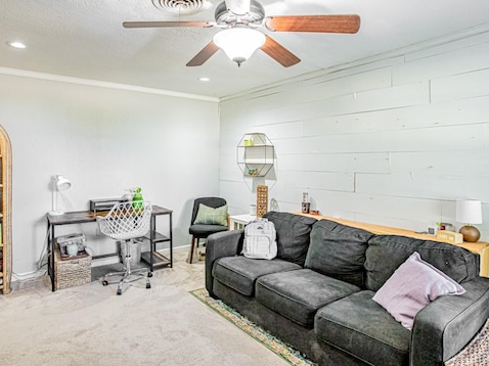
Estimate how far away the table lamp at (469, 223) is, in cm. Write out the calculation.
Endpoints: (469, 199), (469, 242)
True span ≈ 31.6 cm
Apparent span = 242 - 199 = 43 px
Focal length ≈ 330 px
Distance = focal length * true span / apparent span = 330 * 31.6 / 43 = 242.5 cm
